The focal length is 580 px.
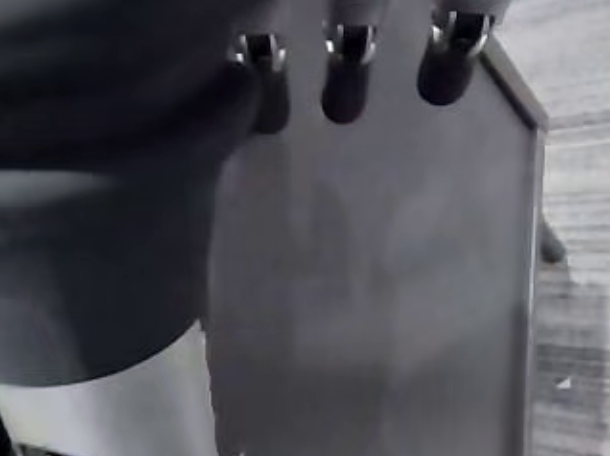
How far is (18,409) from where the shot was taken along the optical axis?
2.33 inches

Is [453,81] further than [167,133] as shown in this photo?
Yes

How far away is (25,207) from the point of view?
0.154 ft

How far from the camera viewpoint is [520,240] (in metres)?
0.412

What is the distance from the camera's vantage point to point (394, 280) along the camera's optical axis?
277 millimetres

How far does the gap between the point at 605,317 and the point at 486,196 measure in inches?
13.26

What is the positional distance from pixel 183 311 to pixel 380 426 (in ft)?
0.707

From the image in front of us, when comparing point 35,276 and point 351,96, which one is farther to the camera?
point 351,96

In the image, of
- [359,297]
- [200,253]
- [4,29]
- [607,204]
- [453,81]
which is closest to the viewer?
[4,29]

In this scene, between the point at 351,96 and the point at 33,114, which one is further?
the point at 351,96

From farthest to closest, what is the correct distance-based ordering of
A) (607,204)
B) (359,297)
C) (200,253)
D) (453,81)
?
(607,204), (359,297), (453,81), (200,253)

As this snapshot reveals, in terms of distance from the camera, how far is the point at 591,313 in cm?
63.5

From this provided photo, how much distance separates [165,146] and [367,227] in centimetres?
21.7

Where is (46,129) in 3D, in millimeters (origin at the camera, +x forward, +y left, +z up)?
(46, 21, 8)

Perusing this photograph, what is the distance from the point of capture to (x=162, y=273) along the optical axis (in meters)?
0.057

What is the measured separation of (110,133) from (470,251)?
322 mm

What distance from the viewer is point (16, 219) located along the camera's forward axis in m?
0.047

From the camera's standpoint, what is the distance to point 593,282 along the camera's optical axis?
641 millimetres

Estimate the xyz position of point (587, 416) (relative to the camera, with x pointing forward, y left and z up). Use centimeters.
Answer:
(61.2, -28.7, -19.2)

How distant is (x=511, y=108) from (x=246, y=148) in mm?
294

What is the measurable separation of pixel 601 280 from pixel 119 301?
67.2 centimetres

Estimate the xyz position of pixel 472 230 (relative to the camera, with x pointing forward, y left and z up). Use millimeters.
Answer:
(356, -101, -1)

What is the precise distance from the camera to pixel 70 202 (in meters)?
0.048
